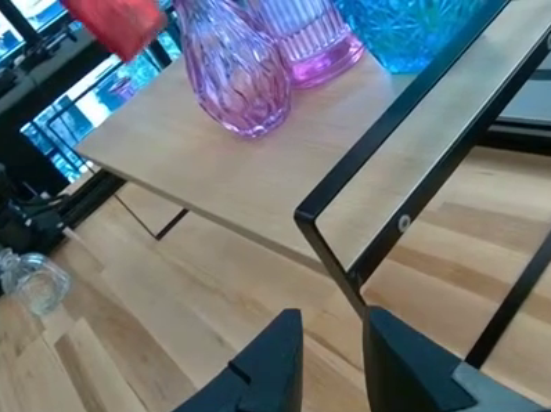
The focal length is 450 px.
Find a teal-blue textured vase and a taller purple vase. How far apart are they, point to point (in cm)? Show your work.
Teal-blue textured vase: pixel (406, 29), depth ≈ 22.4 cm
Taller purple vase: pixel (236, 69), depth ≈ 25.1 cm
Offset across the image ≈ 8.9 cm
Depth offset = 25.1 - 22.4 = 2.7 cm
Total distance = √(offset across the image² + depth offset²) = √(8.9² + 2.7²) = 9.3 cm
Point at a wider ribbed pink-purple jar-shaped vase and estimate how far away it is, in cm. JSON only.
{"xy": [323, 49], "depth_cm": 28.3}
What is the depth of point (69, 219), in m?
0.702
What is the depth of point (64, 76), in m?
0.994
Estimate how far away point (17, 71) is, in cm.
102.1
